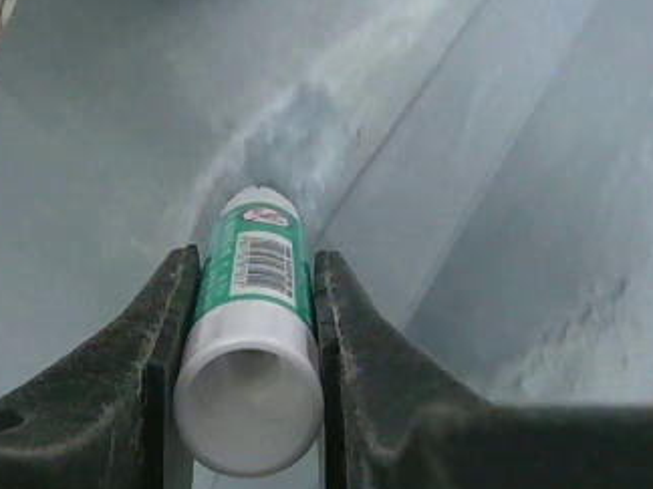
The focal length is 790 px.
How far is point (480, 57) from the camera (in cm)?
17.0
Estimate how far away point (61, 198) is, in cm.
18.0
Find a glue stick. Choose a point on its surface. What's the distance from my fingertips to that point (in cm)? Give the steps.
Where the fingertips would meet: pixel (267, 270), depth ~ 14.9 cm
Glue stick: pixel (248, 397), depth ~ 10.1 cm
Ahead = object depth - fingertip depth = 10.1 - 14.9 = -4.8 cm
Right of the fingertips ~ -0.1 cm
Down from the fingertips ~ 1.0 cm
Distance = sqrt(ahead**2 + right**2 + down**2) = sqrt((-4.8)**2 + (-0.1)**2 + 1.0**2) = 4.9 cm
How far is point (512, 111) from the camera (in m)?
0.17
